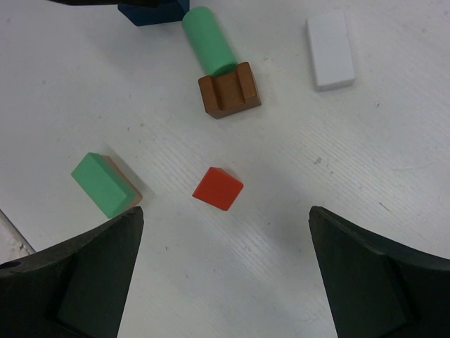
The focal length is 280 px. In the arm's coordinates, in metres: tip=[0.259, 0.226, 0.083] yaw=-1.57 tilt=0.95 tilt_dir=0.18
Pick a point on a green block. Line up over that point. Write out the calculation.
Green block: pixel (100, 181)
Spot straight below the gripper: (256, 199)
Offset right in the image: about -0.140 m
Offset up in the image: about 0.017 m
Image right, in the arm's axes = (cos(yaw), sin(yaw)) = (cos(-1.57), sin(-1.57)) = (0.001, -1.000)
Image up, in the arm's axes = (-sin(yaw), cos(yaw)) = (1.000, 0.001)
Move = offset right * image right + offset up * image up = -0.140 * (0.001, -1.000) + 0.017 * (1.000, 0.001) = (0.017, 0.140) m
Goal = tip + move = (0.259, 0.226) + (0.017, 0.140) = (0.276, 0.366) m
Length of the move = sqrt(0.017^2 + 0.140^2) = 0.141 m
Lined up before the move (within 0.02 m)? 0.141 >= 0.02, so no
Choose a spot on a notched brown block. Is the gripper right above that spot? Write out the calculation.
Notched brown block: pixel (228, 94)
Spot straight below the gripper: (256, 199)
Offset right in the image: about -0.019 m
Offset up in the image: about 0.088 m
Image right, in the arm's axes = (cos(yaw), sin(yaw)) = (cos(-1.57), sin(-1.57)) = (0.001, -1.000)
Image up, in the arm's axes = (-sin(yaw), cos(yaw)) = (1.000, 0.001)
Move = offset right * image right + offset up * image up = -0.019 * (0.001, -1.000) + 0.088 * (1.000, 0.001) = (0.088, 0.019) m
Goal = tip + move = (0.259, 0.226) + (0.088, 0.019) = (0.347, 0.245) m
Length of the move = sqrt(0.088^2 + 0.019^2) = 0.090 m
Lined up (within 0.02 m)? 0.090 >= 0.02, so no
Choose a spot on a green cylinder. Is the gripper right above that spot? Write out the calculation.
Green cylinder: pixel (207, 39)
Spot straight below the gripper: (256, 199)
Offset right in the image: about -0.037 m
Offset up in the image: about 0.136 m
Image right, in the arm's axes = (cos(yaw), sin(yaw)) = (cos(-1.57), sin(-1.57)) = (0.001, -1.000)
Image up, in the arm's axes = (-sin(yaw), cos(yaw)) = (1.000, 0.001)
Move = offset right * image right + offset up * image up = -0.037 * (0.001, -1.000) + 0.136 * (1.000, 0.001) = (0.136, 0.037) m
Goal = tip + move = (0.259, 0.226) + (0.136, 0.037) = (0.395, 0.263) m
Length of the move = sqrt(0.136^2 + 0.037^2) = 0.141 m
Lined up (within 0.02 m)? 0.141 >= 0.02, so no
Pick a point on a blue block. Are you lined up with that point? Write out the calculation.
Blue block: pixel (171, 10)
Spot straight below the gripper: (256, 199)
Offset right in the image: about -0.076 m
Offset up in the image: about 0.174 m
Image right, in the arm's axes = (cos(yaw), sin(yaw)) = (cos(-1.57), sin(-1.57)) = (0.001, -1.000)
Image up, in the arm's axes = (-sin(yaw), cos(yaw)) = (1.000, 0.001)
Move = offset right * image right + offset up * image up = -0.076 * (0.001, -1.000) + 0.174 * (1.000, 0.001) = (0.174, 0.076) m
Goal = tip + move = (0.259, 0.226) + (0.174, 0.076) = (0.433, 0.302) m
Length of the move = sqrt(0.174^2 + 0.076^2) = 0.190 m
Lined up (within 0.02 m)? 0.190 >= 0.02, so no
